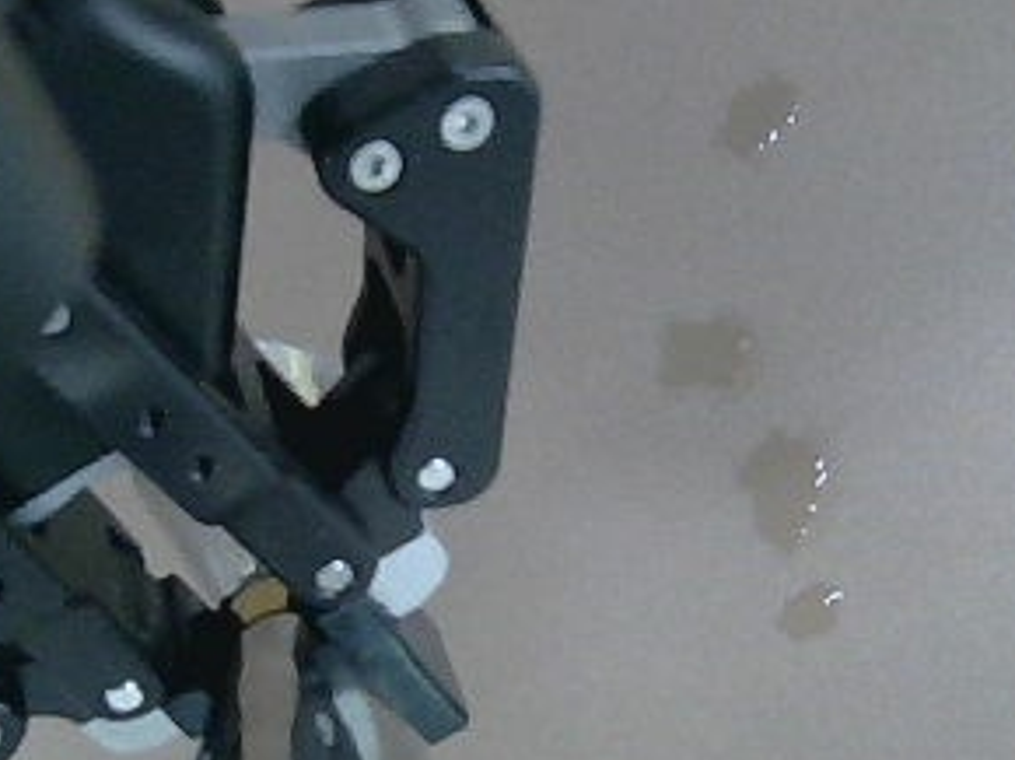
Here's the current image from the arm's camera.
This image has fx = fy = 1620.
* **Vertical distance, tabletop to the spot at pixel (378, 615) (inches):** 6.0
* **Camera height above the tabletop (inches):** 14.0
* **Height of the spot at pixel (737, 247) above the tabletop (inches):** 0.0
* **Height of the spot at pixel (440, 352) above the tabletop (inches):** 6.9
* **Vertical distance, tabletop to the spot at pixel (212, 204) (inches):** 7.5
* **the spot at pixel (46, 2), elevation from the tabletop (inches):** 8.1
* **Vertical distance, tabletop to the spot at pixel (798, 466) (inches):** 0.0
